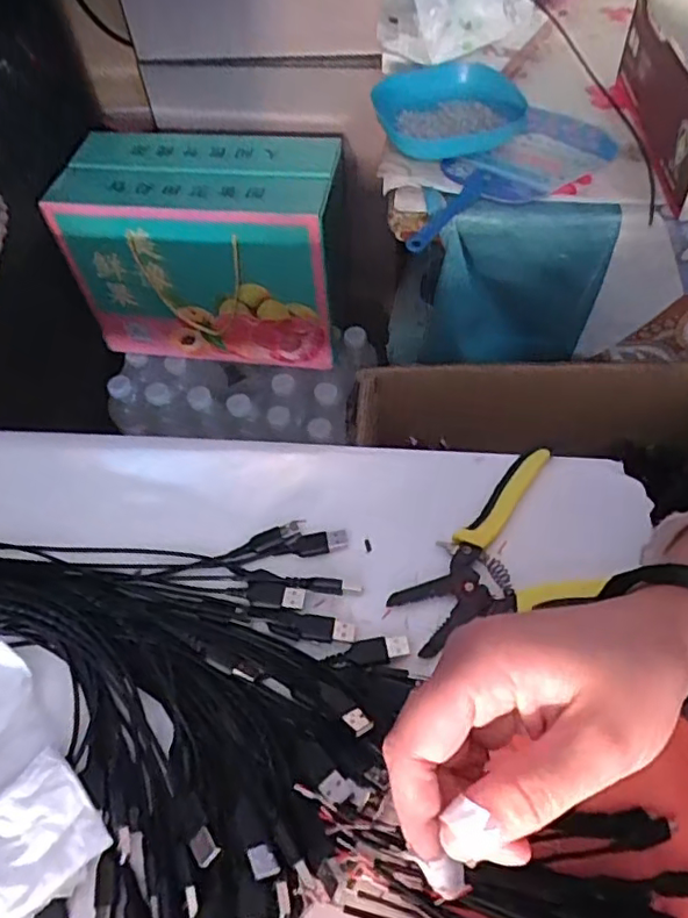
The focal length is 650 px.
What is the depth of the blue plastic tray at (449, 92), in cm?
64.4
